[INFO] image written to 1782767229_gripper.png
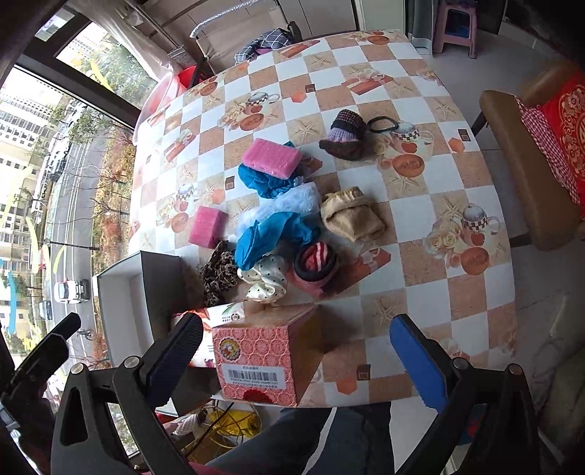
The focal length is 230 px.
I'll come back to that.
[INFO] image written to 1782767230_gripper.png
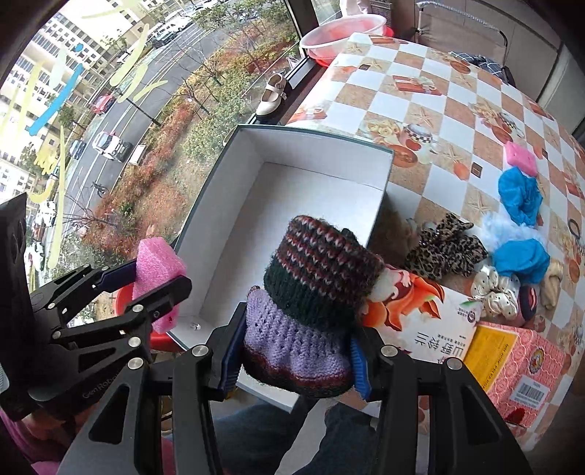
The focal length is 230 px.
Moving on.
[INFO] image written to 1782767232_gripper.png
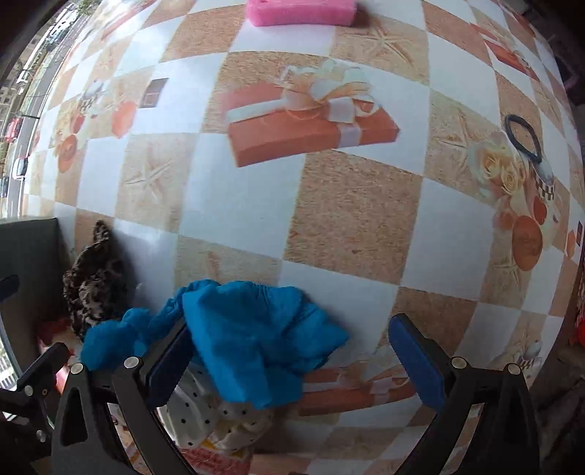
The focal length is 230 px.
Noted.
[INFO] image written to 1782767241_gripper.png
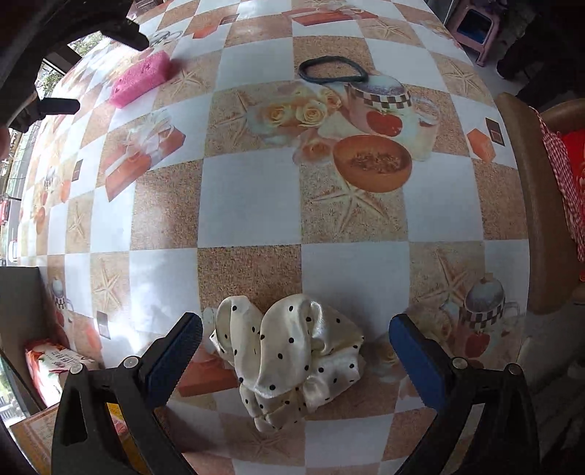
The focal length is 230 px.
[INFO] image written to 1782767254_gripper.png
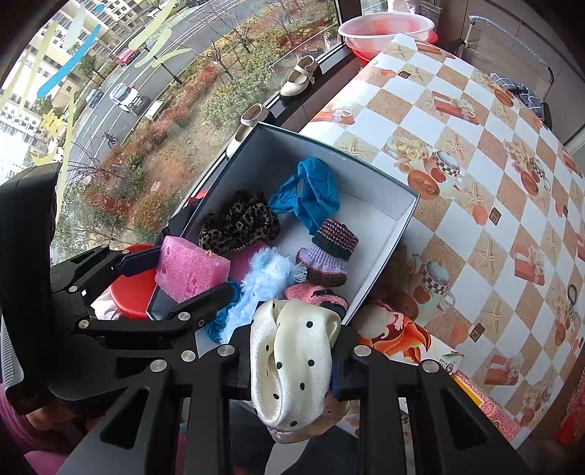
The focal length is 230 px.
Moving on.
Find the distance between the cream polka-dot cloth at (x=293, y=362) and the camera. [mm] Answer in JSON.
{"value_mm": 74}

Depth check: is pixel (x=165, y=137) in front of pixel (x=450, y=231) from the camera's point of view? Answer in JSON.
{"value": false}

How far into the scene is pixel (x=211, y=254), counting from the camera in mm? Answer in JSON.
{"value_mm": 153}

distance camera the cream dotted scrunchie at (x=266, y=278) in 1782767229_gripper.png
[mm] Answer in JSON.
{"value_mm": 275}

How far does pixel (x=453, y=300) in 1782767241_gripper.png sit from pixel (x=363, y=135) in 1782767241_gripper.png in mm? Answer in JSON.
{"value_mm": 126}

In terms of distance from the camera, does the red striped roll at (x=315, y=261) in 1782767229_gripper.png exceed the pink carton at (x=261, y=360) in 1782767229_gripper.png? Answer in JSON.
{"value": true}

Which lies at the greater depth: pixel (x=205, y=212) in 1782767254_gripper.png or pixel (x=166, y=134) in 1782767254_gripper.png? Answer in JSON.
{"value": "pixel (x=166, y=134) in 1782767254_gripper.png"}

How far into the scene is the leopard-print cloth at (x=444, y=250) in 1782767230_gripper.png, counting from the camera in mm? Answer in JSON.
{"value_mm": 239}

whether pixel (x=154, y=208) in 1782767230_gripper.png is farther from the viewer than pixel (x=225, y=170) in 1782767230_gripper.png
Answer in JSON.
{"value": true}

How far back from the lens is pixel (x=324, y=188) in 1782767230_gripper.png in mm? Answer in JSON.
{"value_mm": 315}

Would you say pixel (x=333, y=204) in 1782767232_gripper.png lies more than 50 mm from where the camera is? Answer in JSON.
{"value": true}

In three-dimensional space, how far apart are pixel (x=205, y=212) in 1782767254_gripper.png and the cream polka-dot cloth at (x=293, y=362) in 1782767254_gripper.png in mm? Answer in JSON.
{"value_mm": 225}

